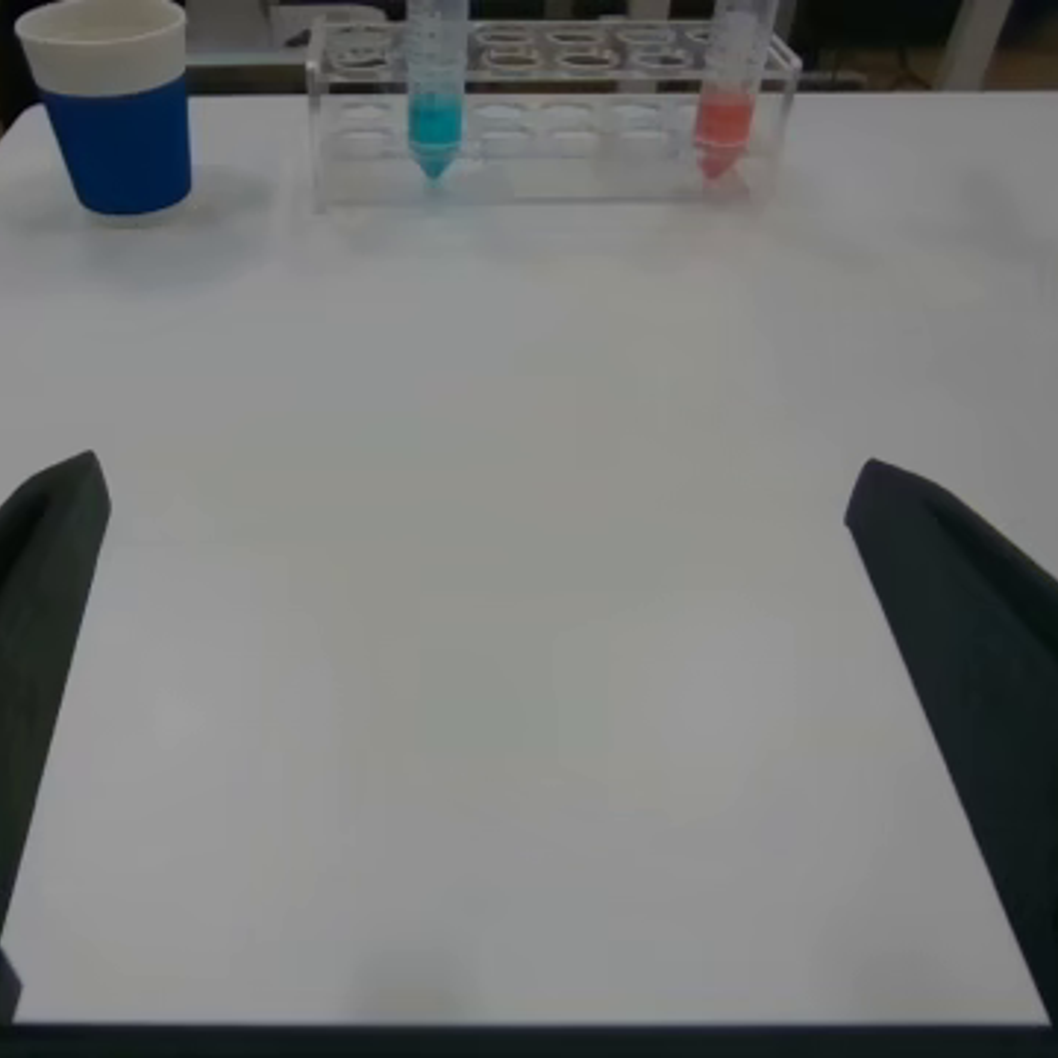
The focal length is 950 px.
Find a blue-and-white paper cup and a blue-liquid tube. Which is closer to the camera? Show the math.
Blue-and-white paper cup: at (104, 45), depth ~ 41.0 cm
Blue-liquid tube: at (430, 119), depth ~ 47.2 cm
Comparison: 41.0 < 47.2
Answer: blue-and-white paper cup
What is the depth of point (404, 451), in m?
0.351
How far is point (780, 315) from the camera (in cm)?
42.1
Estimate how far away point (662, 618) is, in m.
0.294
